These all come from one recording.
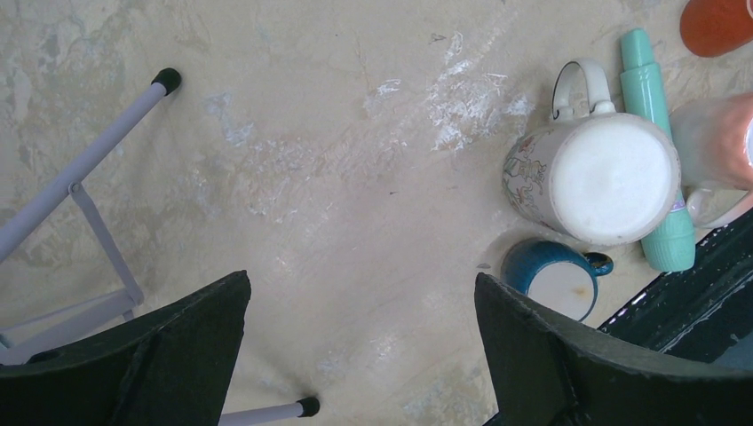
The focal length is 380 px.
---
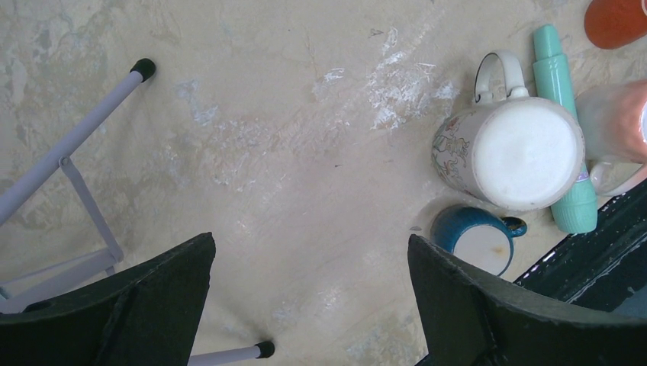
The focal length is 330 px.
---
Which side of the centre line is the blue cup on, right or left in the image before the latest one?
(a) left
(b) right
b
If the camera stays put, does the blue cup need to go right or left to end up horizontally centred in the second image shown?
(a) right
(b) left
b
